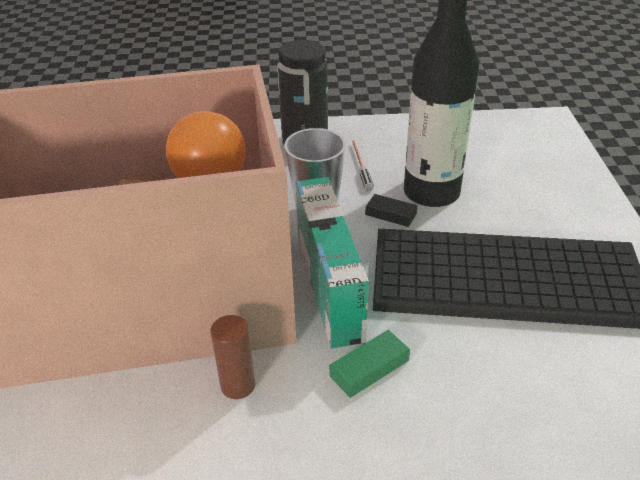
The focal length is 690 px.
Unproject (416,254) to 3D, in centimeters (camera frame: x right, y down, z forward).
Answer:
(11.3, 1.7, 80.2)

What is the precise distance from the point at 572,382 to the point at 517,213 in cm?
26.8

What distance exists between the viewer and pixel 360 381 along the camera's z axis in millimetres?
660

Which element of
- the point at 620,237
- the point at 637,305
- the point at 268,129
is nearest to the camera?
the point at 268,129

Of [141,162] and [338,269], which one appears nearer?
[338,269]

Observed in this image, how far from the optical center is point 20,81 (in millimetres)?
2785

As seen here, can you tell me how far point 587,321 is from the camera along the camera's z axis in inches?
28.58

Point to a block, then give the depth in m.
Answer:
(391, 210), 0.863 m

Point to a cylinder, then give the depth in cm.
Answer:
(233, 356), 62.5 cm

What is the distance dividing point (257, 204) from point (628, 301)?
0.421 meters

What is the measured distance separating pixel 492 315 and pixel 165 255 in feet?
1.155

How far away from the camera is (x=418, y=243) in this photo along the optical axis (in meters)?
0.812

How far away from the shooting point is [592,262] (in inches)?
30.84

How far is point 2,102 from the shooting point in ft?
2.275

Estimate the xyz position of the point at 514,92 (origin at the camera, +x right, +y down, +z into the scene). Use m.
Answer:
(0.751, -0.570, 2.649)

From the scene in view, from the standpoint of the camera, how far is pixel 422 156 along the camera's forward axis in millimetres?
849

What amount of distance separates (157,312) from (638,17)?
10.442 ft

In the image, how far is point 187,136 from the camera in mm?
631

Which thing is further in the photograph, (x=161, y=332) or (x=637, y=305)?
(x=637, y=305)
